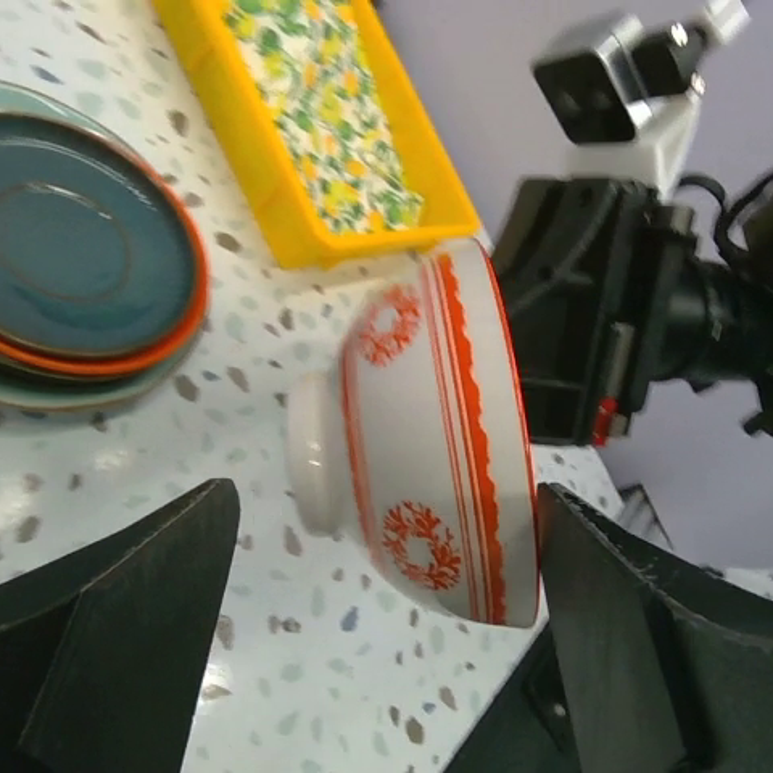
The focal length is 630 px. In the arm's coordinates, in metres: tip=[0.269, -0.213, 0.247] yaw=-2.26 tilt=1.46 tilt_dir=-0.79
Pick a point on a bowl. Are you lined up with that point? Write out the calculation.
Bowl: pixel (425, 451)
Going straight down, the gripper lands at: (384, 495)
Offset right in the picture ≈ -0.004 m
Offset up in the picture ≈ 0.003 m
Picture right, in the arm's axes = (cos(yaw), sin(yaw)) = (cos(-2.26), sin(-2.26)) = (-0.636, -0.772)
Picture up, in the arm's axes = (-sin(yaw), cos(yaw)) = (0.772, -0.636)
Move = offset right * picture right + offset up * picture up = -0.004 * (-0.636, -0.772) + 0.003 * (0.772, -0.636) = (0.005, 0.001) m
Target = tip + move = (0.269, -0.213) + (0.005, 0.001) = (0.274, -0.212) m
Distance to move = sqrt(0.005^2 + 0.001^2) = 0.005 m
Lined up (within 0.02 m)? 0.005 < 0.02, so yes
